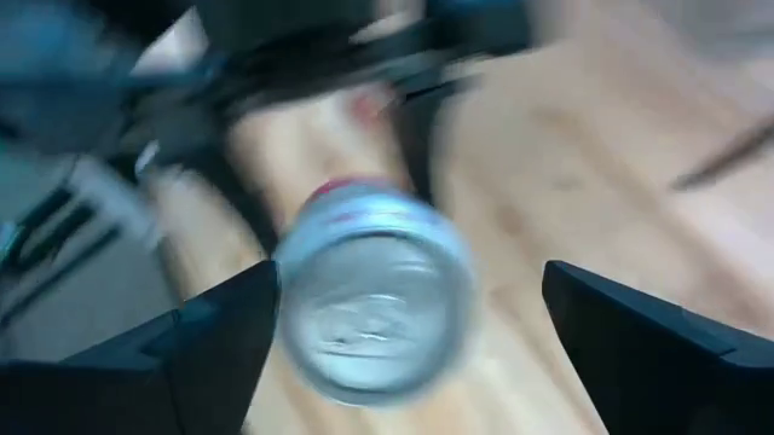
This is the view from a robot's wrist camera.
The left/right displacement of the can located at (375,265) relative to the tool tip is 0.013 m to the left.
